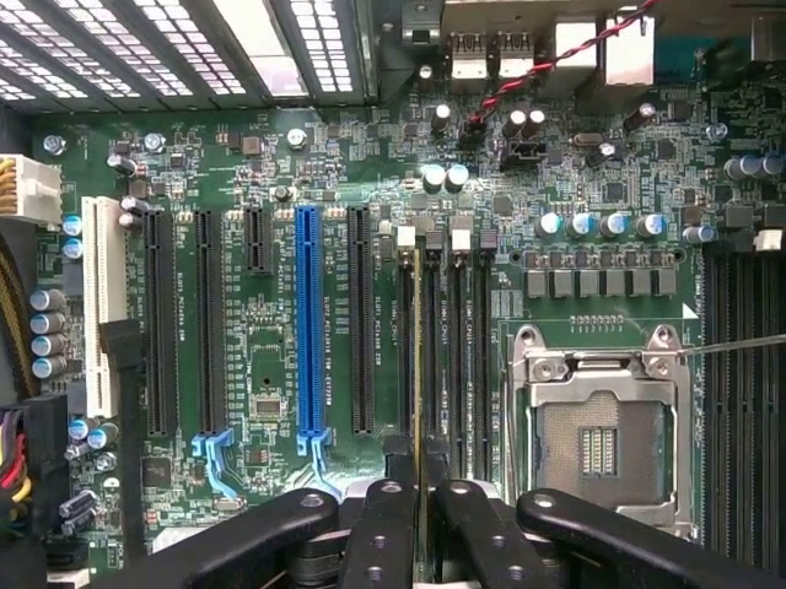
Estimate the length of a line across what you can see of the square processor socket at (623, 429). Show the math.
Real size ≈ 7.4 cm
Endpoints: (511, 429), (690, 429)
Size in the image = 690 - 511 = 179 px
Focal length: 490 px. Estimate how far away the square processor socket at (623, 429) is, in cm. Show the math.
Distance = focal length * real size / size in the image = 490 * 7.4 / 179 = 20.3 cm
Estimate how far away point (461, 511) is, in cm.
9.8
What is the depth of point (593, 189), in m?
0.197
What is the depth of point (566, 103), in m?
0.197
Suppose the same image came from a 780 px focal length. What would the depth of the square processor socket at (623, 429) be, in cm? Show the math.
Distance = focal length * real size / size in the image = 780 * 7.4 / 179 = 32.2 cm
